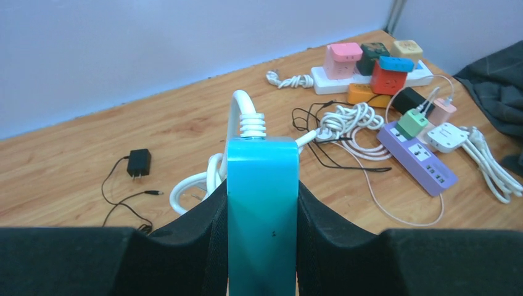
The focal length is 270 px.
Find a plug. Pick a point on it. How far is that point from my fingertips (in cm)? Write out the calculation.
Where the fingertips would meet: pixel (264, 184), depth ≈ 14.9 cm
Plug: pixel (139, 164), depth ≈ 50.6 cm
Ahead = object depth − fingertip depth = 50.6 − 14.9 = 35.7 cm
Right of the fingertips ≈ -24.2 cm
Down from the fingertips ≈ 0.9 cm
Distance = √(ahead² + right² + down²) = √(35.7² + (-24.2)² + 0.9²) = 43.1 cm
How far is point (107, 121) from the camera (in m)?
0.610
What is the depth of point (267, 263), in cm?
11.1
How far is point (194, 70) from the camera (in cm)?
68.9
